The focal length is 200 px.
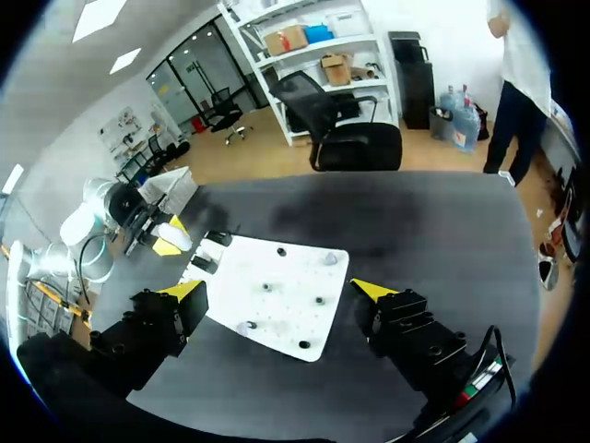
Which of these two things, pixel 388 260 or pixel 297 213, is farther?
pixel 297 213

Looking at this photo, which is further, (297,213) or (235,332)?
(297,213)

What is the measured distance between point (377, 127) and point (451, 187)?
98.1cm

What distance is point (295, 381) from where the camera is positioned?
0.176 metres

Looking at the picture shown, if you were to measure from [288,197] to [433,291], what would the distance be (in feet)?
1.018

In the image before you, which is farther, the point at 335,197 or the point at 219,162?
the point at 219,162

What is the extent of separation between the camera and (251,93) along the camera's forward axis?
321.6cm

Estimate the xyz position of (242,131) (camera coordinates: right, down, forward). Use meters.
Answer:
(-0.679, -1.374, 2.960)

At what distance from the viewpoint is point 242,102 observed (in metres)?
3.409

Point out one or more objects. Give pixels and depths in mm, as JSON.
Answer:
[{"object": "board", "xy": [285, 305], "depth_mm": 246}]

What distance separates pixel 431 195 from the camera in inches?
10.47

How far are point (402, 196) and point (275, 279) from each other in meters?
0.252

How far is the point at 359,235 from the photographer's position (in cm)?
27.9

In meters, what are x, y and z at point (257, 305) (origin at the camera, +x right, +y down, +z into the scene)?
(-0.038, 0.131, 0.259)

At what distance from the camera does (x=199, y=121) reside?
385.6 centimetres

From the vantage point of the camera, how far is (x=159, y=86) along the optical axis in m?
3.056

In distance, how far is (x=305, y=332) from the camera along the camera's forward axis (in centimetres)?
21.2

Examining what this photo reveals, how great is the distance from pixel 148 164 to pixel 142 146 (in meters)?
0.784
